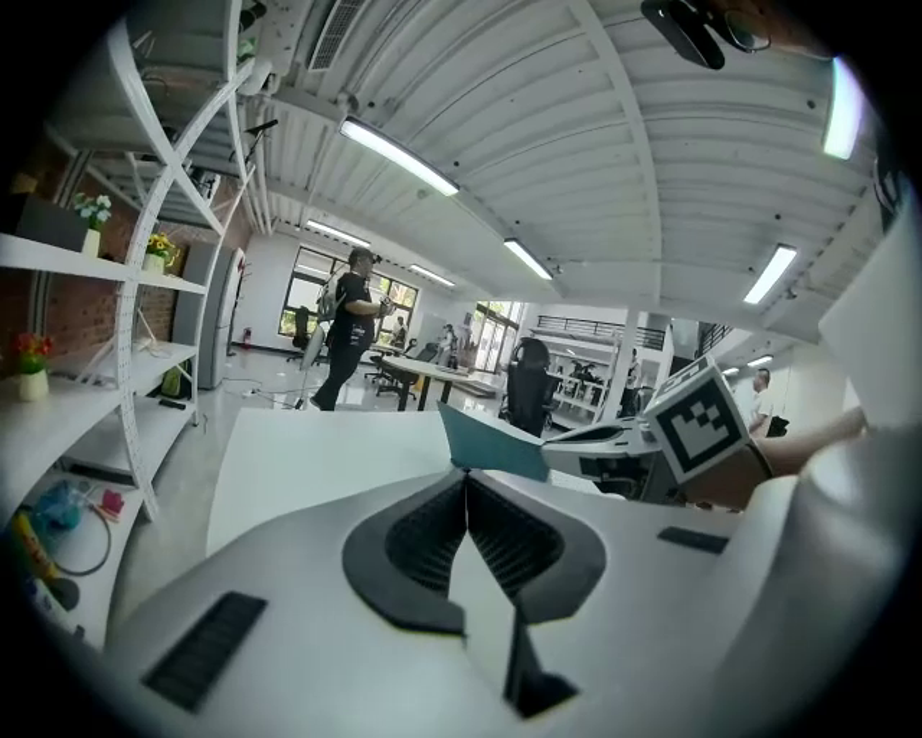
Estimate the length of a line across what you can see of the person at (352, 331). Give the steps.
Physical span ≈ 36.7 cm
Endpoints: (331, 326), (374, 336)
Span in pixels = sqrt((374 - 331)^2 + (336 - 326)^2) = 44 px
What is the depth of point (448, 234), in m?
3.330
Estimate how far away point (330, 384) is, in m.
1.783
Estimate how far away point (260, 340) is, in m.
3.743
